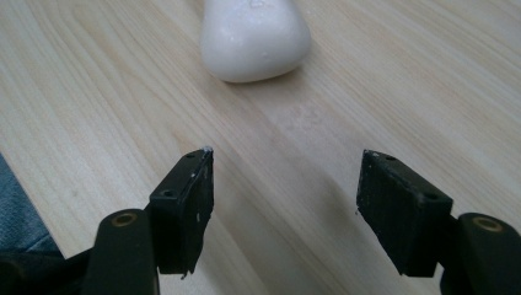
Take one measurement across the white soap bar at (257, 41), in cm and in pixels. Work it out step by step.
Real size ≈ 5.0 cm
Endpoints: (200, 41), (310, 41)
Size in the image = 310 - 200 = 110 px
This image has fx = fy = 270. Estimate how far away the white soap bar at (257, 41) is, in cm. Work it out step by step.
Distance from the camera = focal length × real size / size in the image = 270 × 5.0 / 110 = 12.3 cm
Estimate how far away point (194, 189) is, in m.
0.07
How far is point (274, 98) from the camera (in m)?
0.14
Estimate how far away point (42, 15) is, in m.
0.15
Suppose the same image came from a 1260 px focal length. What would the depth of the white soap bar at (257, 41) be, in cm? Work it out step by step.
Distance from the camera = focal length × real size / size in the image = 1260 × 5.0 / 110 = 57.3 cm
